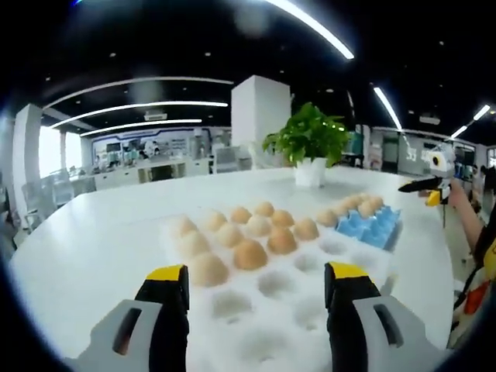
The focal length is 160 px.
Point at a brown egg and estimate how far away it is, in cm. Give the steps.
Position in the image: (250, 256)
Edges: (234, 254), (266, 254)
Span in pixels = 266 − 234 = 32 px
Actual span ≈ 3.7 cm
Distance from the camera = focal length × actual span / span in pixels = 160 × 3.7 / 32 = 18.5 cm
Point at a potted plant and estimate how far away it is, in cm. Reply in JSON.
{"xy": [312, 139], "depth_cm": 56.7}
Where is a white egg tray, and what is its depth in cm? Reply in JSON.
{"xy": [260, 321], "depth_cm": 10.0}
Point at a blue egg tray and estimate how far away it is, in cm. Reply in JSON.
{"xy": [376, 230], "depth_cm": 23.2}
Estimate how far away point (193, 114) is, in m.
5.340
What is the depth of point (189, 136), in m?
5.660
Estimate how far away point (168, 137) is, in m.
5.318
